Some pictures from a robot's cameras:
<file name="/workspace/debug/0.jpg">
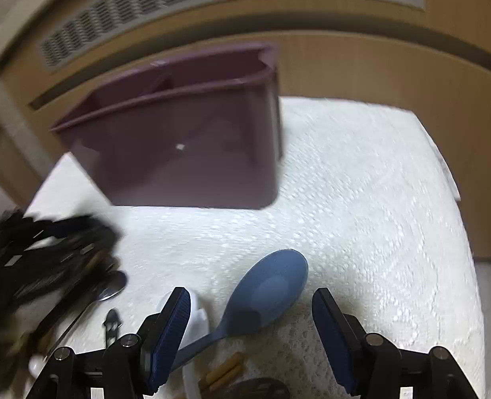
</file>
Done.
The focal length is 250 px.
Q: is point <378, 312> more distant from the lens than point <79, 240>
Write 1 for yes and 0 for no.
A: 0
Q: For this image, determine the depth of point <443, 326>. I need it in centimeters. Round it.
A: About 10 cm.
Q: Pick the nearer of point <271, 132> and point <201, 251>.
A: Point <271, 132>.
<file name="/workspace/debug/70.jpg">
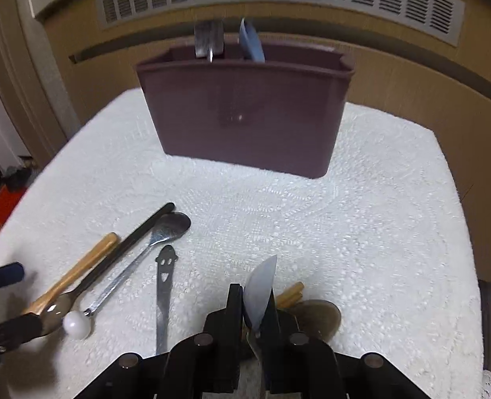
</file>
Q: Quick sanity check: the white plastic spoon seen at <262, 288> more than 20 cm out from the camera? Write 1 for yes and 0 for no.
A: 0
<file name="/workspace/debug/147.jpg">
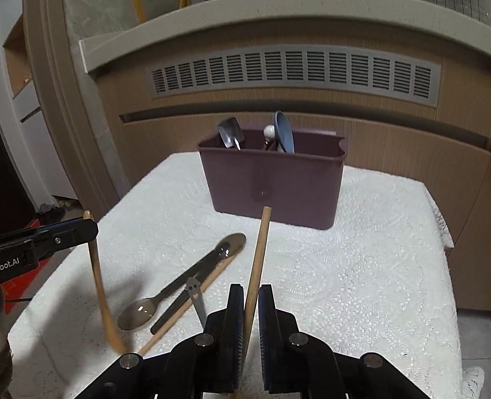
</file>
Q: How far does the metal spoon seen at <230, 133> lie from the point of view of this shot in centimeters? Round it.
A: About 35 cm.
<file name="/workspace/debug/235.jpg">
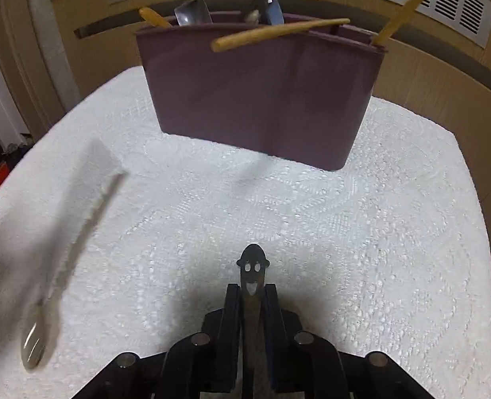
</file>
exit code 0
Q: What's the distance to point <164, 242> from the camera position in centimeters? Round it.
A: About 15 cm.
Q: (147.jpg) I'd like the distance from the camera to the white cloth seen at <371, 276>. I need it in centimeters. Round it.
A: About 23 cm.
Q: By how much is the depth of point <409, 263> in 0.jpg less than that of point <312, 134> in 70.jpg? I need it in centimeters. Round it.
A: 5 cm.
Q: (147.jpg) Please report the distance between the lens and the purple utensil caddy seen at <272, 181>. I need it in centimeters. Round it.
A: About 29 cm.
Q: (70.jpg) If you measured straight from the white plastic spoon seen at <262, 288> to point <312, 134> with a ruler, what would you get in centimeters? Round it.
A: About 13 cm.
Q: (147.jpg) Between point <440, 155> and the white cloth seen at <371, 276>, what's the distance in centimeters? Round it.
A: About 30 cm.
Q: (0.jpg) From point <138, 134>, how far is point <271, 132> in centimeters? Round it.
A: About 8 cm.
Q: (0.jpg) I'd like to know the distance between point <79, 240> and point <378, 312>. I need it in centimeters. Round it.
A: About 22 cm.
